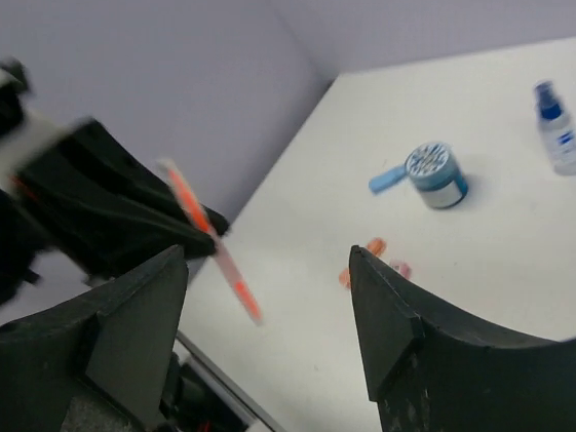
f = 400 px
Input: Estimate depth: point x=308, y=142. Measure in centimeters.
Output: ~88.6 cm
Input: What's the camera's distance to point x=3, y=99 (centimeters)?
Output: ~22.5 cm
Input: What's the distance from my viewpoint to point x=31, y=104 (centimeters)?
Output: ~65.1 cm
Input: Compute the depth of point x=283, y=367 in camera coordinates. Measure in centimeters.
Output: ~56.2 cm
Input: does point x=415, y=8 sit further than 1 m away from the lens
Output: No
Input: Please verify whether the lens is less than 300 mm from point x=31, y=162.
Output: Yes
